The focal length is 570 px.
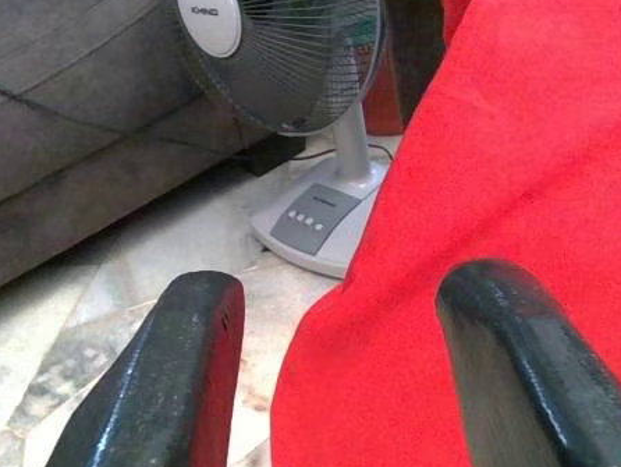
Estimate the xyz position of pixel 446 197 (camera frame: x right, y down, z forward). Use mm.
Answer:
(80, -21, 338)

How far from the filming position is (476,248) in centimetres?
31.6

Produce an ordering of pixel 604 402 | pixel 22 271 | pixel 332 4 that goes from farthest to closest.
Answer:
pixel 22 271 → pixel 332 4 → pixel 604 402

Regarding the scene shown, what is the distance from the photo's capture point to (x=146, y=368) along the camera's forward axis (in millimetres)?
66

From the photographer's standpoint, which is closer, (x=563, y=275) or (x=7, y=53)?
(x=563, y=275)

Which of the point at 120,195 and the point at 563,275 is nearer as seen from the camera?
the point at 563,275

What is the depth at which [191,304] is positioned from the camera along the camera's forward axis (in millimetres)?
82

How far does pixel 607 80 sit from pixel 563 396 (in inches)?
10.68

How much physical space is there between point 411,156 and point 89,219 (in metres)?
0.63

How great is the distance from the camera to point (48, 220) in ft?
2.69

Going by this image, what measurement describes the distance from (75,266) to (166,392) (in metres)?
0.96

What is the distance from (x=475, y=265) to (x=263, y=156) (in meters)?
0.95

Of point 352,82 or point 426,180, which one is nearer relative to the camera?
point 426,180

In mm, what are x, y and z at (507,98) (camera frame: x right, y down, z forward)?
(111, -76, 323)

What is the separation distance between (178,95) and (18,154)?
23.4 cm

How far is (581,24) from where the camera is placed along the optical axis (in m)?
0.30

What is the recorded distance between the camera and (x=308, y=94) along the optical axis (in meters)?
0.65

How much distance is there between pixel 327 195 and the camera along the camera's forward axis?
2.859 ft

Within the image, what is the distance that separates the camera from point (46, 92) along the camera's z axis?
712mm

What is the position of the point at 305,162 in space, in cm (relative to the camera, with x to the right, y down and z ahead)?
(-1.0, -13.1, 105.8)

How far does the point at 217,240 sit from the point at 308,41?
0.42 metres

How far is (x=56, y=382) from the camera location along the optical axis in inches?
30.31

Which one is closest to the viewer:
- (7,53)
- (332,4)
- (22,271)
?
(332,4)
